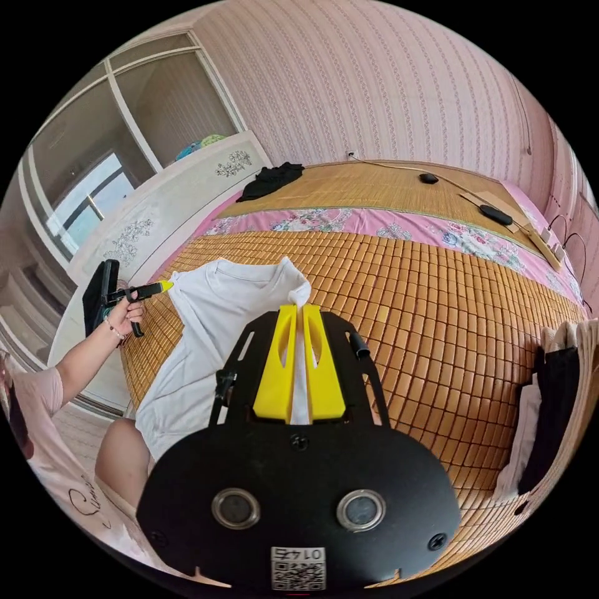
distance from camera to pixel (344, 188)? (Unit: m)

0.788 m, roughly.

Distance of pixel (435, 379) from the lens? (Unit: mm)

Estimated at 238 mm.

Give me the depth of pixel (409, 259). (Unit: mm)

Close to 403 mm.

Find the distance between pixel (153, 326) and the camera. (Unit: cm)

60.4 cm, roughly.

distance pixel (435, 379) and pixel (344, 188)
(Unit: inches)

Around 36.5 in, point to point.

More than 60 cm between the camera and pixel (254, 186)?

Yes.

